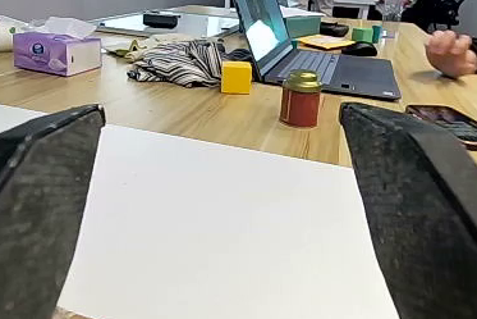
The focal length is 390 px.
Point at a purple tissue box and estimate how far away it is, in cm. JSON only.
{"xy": [56, 54], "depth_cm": 67.6}
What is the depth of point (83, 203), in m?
0.090
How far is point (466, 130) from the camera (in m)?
0.489
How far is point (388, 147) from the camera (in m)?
0.077
